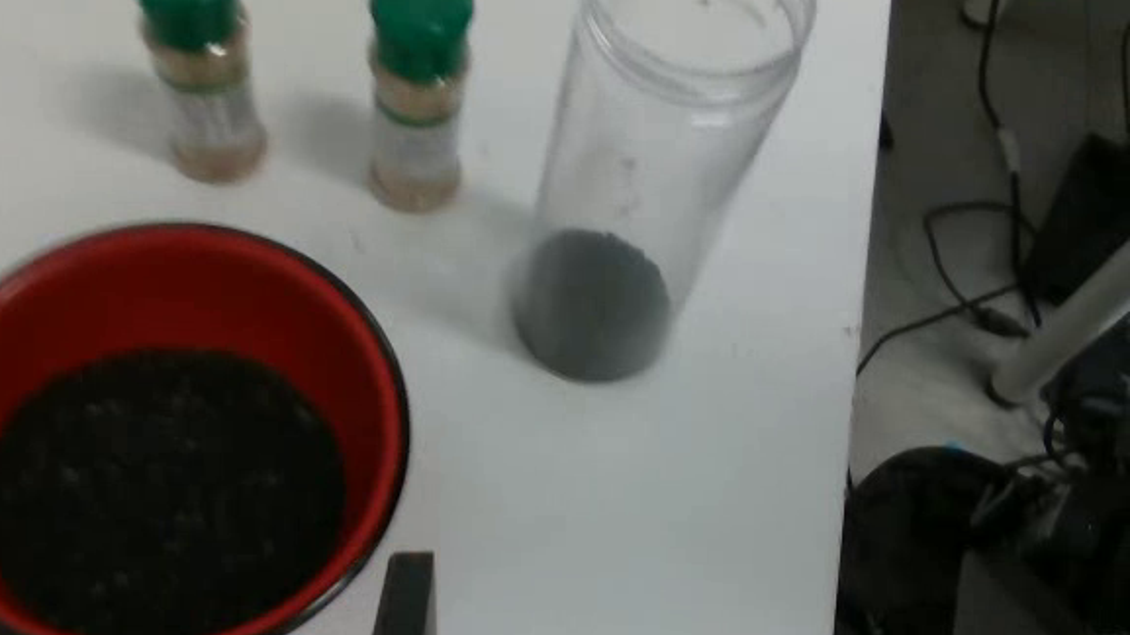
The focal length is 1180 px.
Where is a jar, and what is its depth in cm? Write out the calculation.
Position in the image: (641, 177)
Edges: (549, 149), (734, 191)
Apparent size = √((734 - 549)² + (191 - 149)²) = 190 px
Physical size ≈ 5.8 cm
Depth = focal length × physical size / apparent size = 1180 × 5.8 / 190 = 36.0 cm
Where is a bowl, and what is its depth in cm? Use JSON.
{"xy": [151, 441], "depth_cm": 39.3}
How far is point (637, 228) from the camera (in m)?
0.37
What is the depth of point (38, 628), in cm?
34.6
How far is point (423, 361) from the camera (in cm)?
46.2
